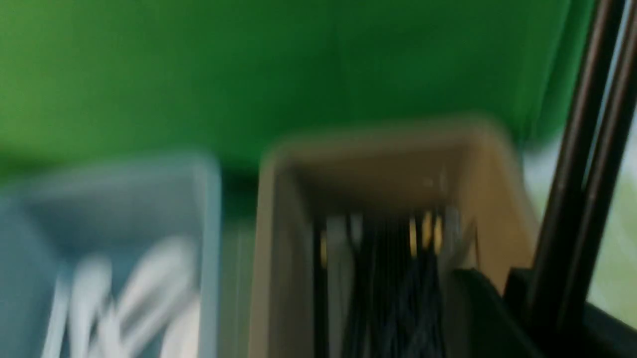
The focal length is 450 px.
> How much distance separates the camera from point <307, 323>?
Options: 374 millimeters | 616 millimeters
374 millimeters
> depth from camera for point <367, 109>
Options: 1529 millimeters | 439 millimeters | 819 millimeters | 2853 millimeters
439 millimeters
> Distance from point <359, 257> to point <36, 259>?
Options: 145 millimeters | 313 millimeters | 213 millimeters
313 millimeters
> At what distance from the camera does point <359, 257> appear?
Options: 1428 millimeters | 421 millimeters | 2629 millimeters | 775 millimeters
421 millimeters
